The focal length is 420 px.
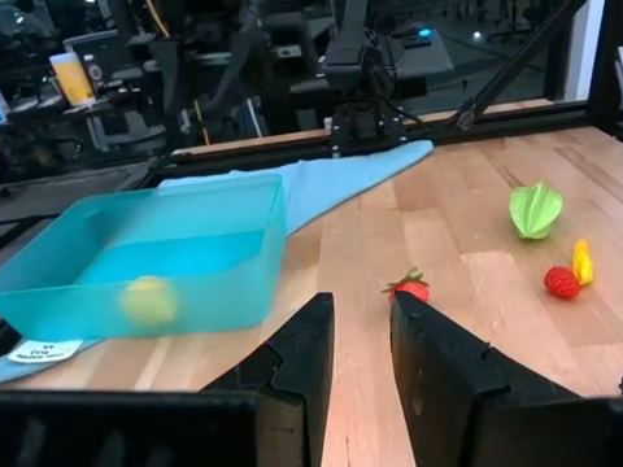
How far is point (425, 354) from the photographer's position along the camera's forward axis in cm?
7.7

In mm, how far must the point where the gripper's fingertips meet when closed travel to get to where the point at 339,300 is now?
271

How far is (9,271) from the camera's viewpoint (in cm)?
39.7

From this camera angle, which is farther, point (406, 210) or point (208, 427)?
point (406, 210)

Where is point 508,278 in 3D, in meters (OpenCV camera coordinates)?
(0.174, 0.040, 0.363)

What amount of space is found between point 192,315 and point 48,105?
75.82 inches

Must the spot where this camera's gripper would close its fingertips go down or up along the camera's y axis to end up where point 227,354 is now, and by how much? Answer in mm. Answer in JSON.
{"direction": "down", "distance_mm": 78}

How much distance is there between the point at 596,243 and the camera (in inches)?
15.11

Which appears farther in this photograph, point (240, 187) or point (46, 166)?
point (46, 166)

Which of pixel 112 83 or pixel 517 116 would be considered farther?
pixel 112 83

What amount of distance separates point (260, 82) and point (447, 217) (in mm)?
246

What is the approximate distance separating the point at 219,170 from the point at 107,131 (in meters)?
2.511

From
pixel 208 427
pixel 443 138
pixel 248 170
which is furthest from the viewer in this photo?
pixel 248 170

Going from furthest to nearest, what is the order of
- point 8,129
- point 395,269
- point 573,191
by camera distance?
point 8,129
point 573,191
point 395,269

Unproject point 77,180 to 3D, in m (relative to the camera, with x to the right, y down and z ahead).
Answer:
(-1.871, -0.420, 3.412)

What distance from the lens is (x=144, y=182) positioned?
693mm

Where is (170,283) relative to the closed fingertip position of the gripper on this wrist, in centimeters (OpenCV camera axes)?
(-12.6, 2.0, 23.0)

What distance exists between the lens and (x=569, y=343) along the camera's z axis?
0.954ft

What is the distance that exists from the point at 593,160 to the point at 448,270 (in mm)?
307

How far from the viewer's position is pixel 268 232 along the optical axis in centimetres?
38.1

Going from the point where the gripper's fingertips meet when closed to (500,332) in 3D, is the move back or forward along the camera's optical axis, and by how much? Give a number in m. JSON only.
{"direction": "forward", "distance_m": 0.202}

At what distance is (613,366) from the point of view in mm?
268

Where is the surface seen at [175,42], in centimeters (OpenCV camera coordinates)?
(-13.0, -18.4, 40.8)

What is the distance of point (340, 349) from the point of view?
0.325 meters

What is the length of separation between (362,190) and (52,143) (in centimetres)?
363.8

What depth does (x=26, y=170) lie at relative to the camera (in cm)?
350.1

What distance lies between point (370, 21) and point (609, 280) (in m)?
0.472
